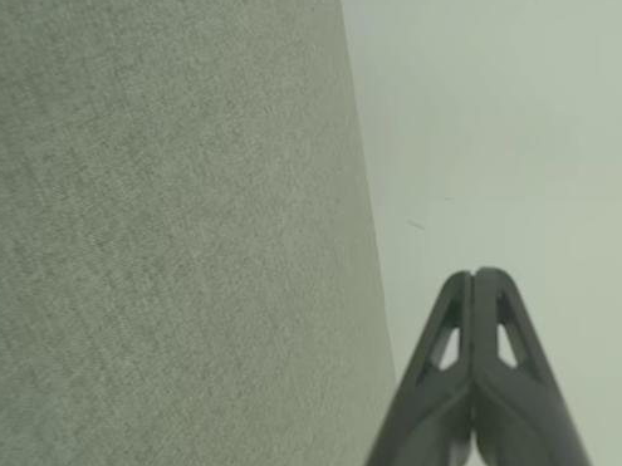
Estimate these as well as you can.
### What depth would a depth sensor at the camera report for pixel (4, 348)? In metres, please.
0.180

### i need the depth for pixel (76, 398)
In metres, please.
0.198

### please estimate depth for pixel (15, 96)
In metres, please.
0.184

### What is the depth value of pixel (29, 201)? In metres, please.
0.187

